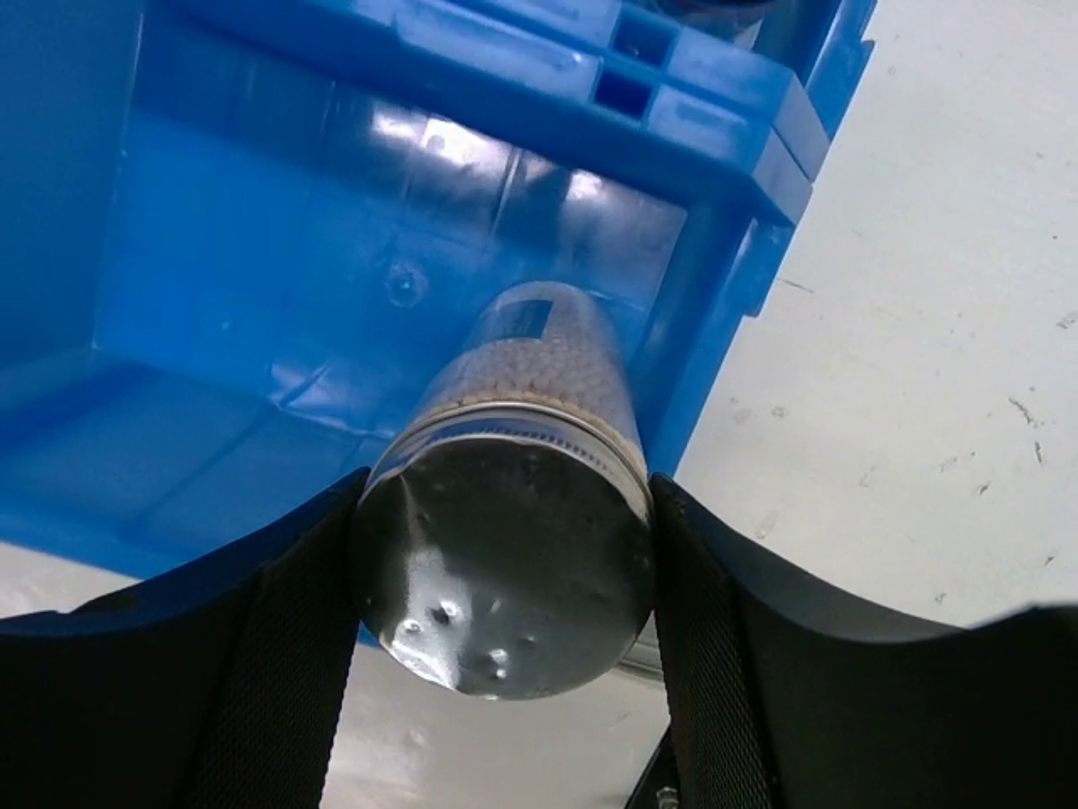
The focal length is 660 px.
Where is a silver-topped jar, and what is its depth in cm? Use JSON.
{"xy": [502, 555], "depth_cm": 11.3}
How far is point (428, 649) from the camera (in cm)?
11.9
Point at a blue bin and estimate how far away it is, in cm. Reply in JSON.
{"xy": [272, 201], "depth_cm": 24.1}
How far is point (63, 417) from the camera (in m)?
0.203
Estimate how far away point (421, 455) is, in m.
0.109
